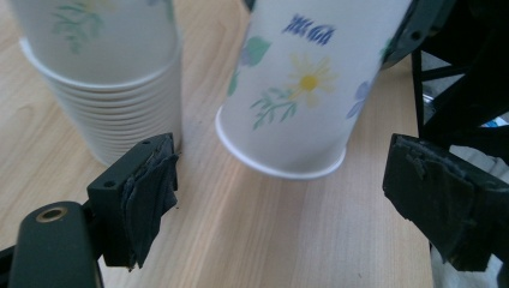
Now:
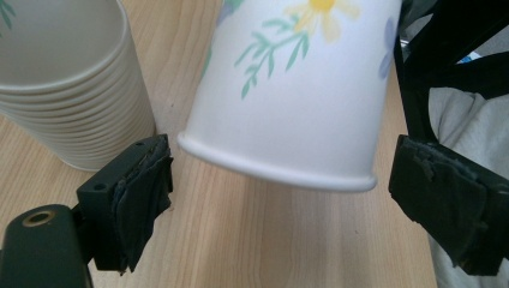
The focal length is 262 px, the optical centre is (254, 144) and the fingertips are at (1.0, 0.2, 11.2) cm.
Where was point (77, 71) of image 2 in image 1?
[129, 79]
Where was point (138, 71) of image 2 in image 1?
[179, 87]
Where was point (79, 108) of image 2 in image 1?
[122, 110]
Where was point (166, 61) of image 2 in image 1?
[201, 82]
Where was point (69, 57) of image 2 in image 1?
[127, 66]
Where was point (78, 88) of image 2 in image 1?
[126, 93]
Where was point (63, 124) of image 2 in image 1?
[106, 121]
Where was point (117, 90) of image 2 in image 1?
[158, 100]
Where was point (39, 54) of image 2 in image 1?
[104, 60]
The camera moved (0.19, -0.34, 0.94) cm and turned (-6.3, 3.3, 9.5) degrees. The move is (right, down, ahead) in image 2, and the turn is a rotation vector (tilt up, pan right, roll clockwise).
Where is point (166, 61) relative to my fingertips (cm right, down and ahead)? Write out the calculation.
Same point in image 1: (201, 82)
Lens distortion: small
With the camera's turn undone = (201, 82) rotated by (6.3, -3.3, -9.5) degrees = (171, 61)
Disparity in x = 171 − 166 = 5 px, too small to triangulate
Depth ≈ 23.5 cm
Right of the camera = (x − centre x) × depth / focal length = (166 − 254) × 23.5 / 262 = -7.9 cm
Down from the camera = (y − centre y) × depth / focal length = (61 − 144) × 23.5 / 262 = -7.4 cm
From the fingertips = (right, down, depth) − fingertips = (-7.9, -7.4, 23.5) − (1.0, 0.2, 11.2) = (-8.9, -7.6, 12.3) cm
Between the fingers? no
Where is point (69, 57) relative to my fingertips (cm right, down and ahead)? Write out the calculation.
Same point in image 1: (127, 66)
Lens distortion: small, but the point shifts too little to triangulate reliably
Depth ≈ 10.0 cm
Right of the camera ≈ -7.2 cm
Down from the camera ≈ -3.4 cm
From the fingertips = (right, down, depth) − fingertips = (-7.2, -3.4, 10.0) − (1.0, 0.2, 11.2) = (-8.2, -3.6, -1.2) cm
Between the fingers? no
